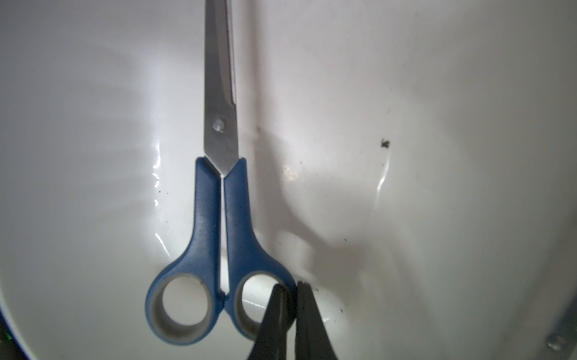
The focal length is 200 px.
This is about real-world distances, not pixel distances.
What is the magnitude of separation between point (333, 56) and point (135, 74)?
132 millimetres

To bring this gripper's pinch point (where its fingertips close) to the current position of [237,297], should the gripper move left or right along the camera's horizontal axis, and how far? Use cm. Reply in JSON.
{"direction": "left", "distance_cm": 2.3}

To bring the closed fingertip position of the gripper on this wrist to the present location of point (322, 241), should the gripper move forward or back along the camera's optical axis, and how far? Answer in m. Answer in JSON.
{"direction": "forward", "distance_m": 0.022}

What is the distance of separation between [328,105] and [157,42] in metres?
0.123

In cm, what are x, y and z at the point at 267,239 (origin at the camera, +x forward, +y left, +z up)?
(12.4, 1.2, -3.4)

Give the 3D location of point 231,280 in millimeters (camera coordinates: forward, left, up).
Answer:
(89, 24, -41)

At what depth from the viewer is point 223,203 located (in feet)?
0.310

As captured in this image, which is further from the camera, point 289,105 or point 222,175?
point 289,105

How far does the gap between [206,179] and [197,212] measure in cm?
1.4

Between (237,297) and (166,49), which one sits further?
(166,49)

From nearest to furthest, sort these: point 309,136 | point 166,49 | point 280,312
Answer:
point 280,312 < point 309,136 < point 166,49

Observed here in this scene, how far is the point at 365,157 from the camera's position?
0.345 ft

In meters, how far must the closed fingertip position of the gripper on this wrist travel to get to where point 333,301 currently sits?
0.038

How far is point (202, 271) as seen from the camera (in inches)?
3.48

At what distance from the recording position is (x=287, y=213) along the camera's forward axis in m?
0.120

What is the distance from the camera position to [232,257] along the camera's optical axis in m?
0.088

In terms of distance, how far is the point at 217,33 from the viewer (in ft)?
0.301

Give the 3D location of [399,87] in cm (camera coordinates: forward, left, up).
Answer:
(10.1, -5.6, 4.3)

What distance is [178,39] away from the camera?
133 millimetres

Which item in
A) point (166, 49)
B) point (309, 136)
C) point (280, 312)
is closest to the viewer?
point (280, 312)

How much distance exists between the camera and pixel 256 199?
0.404 feet

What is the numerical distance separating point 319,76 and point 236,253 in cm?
9.4

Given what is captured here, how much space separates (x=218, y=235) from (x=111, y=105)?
127mm

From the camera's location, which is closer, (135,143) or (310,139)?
(310,139)

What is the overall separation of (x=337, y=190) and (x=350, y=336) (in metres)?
0.079

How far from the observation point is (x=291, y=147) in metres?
0.115

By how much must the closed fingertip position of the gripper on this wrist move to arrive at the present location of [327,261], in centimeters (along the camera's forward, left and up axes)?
(2.2, -2.3, 0.6)
